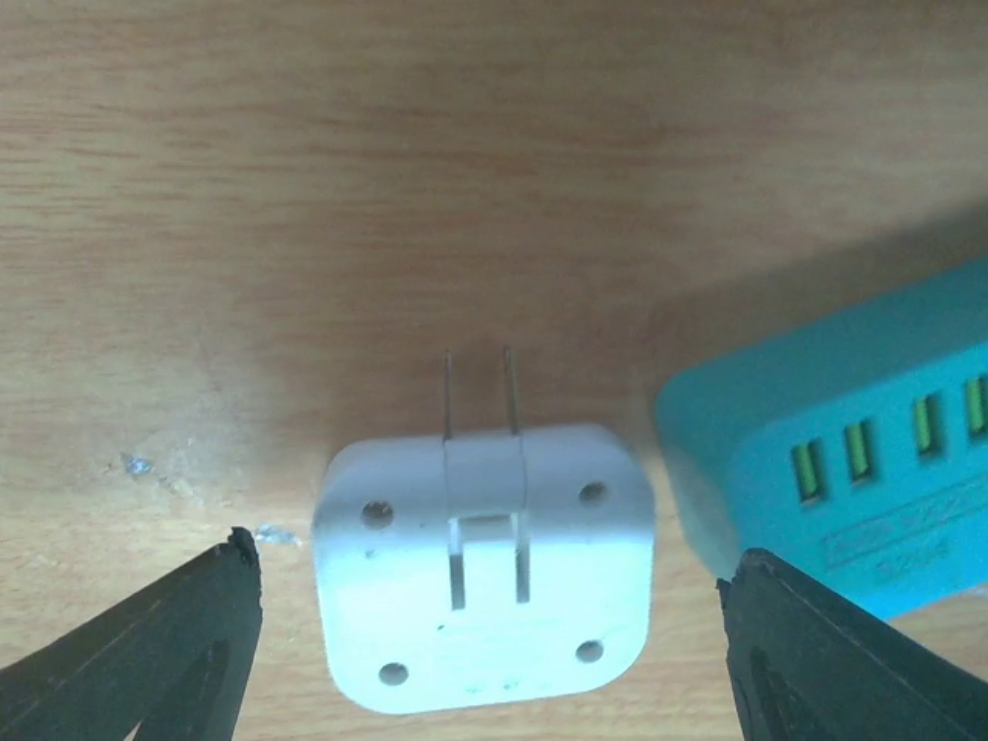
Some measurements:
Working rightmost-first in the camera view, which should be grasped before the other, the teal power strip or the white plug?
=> The teal power strip.
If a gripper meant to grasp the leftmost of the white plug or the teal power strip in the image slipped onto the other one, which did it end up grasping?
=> The teal power strip.
